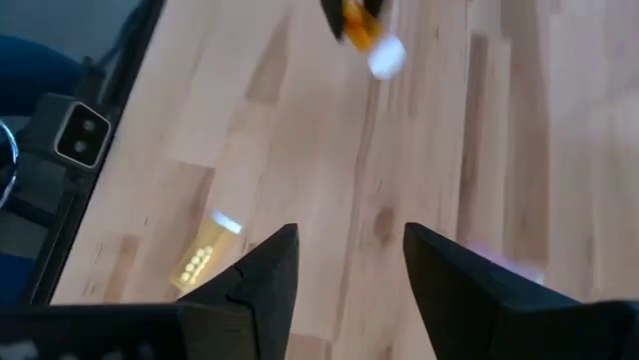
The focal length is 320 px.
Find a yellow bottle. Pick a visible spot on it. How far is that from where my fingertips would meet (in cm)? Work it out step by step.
Where the fingertips would meet: at (357, 235), depth ~ 10.9 cm
Yellow bottle: at (218, 231), depth ~ 27.0 cm
Forward = object depth - fingertip depth = 27.0 - 10.9 = 16.1 cm
Right of the fingertips ~ -10.1 cm
Down from the fingertips ~ 2.5 cm
Total distance = sqrt(forward**2 + right**2 + down**2) = sqrt(16.1**2 + (-10.1)**2 + 2.5**2) = 19.2 cm
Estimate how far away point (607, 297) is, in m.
0.286
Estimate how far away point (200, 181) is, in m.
0.280
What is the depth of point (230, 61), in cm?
31.1
